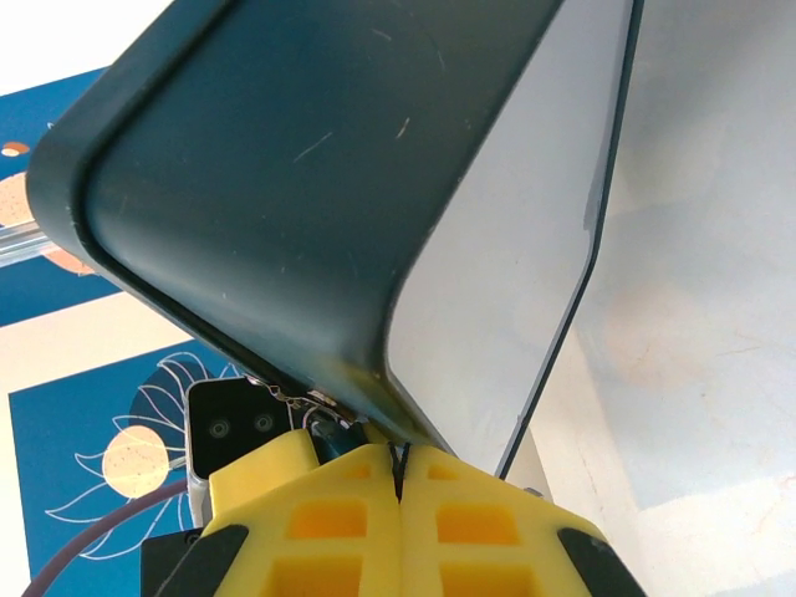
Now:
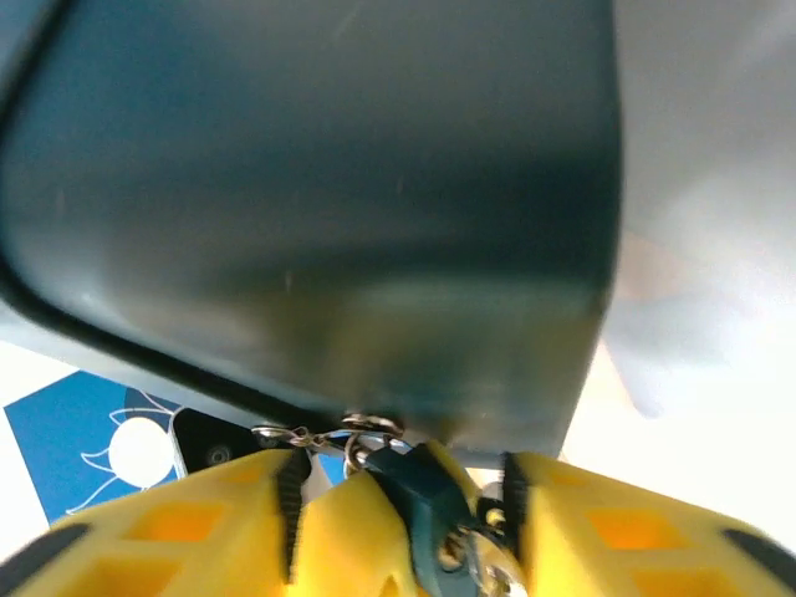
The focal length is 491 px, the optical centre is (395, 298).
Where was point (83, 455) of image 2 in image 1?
[77, 456]
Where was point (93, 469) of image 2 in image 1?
[85, 471]
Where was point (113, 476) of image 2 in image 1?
[103, 482]
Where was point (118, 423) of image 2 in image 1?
[120, 428]
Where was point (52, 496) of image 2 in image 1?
[36, 493]
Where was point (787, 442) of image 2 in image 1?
out of view
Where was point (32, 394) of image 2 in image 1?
[41, 386]
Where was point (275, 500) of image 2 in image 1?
on the gripper
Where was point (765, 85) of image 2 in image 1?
out of view
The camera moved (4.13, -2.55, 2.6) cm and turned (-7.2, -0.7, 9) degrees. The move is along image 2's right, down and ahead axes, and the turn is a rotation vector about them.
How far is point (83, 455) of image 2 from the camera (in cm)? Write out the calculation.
Match in image 1: (77, 456)
Lens distortion: small
Corrected for the turn = (77, 456) rotated by (7.2, 0.7, -9) degrees = (120, 434)
Parallax in x = 120 - 83 = 37 px
Pixels from centre = 120 - 395 = -275 px
Depth = (focal length × move right - pixels from centre × move ahead) / parallax = (491 × 4.13 - (-275) × 2.6) / 37 = (2027.83 - (-715)) / 37 = 2742.83 / 37 = 74.1 cm
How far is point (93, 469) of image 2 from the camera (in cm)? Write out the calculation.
Match in image 1: (85, 471)
Lens distortion: small
Corrected for the turn = (85, 471) rotated by (7.2, 0.7, -9) degrees = (130, 447)
Parallax in x = 130 - 93 = 37 px
Pixels from centre = 130 - 395 = -265 px
Depth = (focal length × move right - pixels from centre × move ahead) / parallax = (491 × 4.13 - (-265) × 2.6) / 37 = (2027.83 - (-689)) / 37 = 2716.83 / 37 = 73.4 cm
